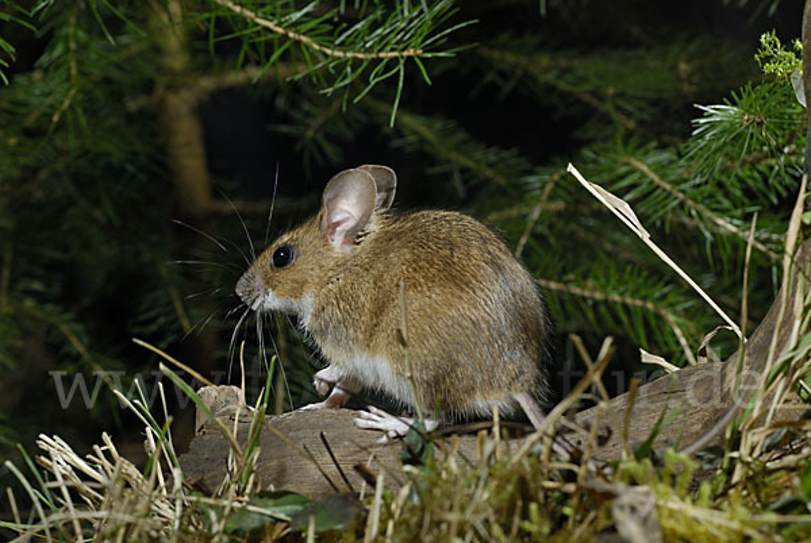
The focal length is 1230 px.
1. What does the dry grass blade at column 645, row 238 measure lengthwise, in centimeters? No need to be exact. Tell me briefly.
6 centimetres, roughly.
